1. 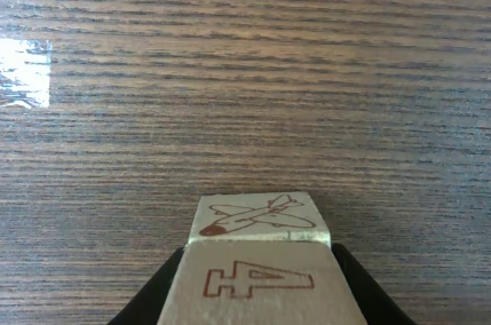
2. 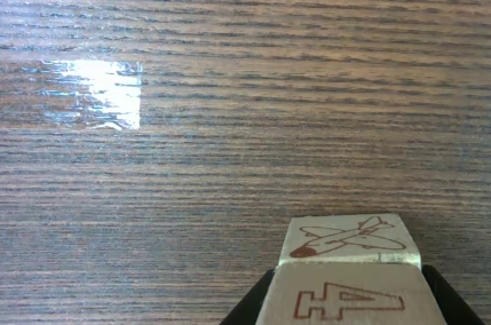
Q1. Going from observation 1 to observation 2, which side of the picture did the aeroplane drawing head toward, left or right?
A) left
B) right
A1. B) right

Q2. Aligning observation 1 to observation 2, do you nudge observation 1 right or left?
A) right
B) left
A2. A) right

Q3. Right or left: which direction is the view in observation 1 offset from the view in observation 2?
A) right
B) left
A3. A) right

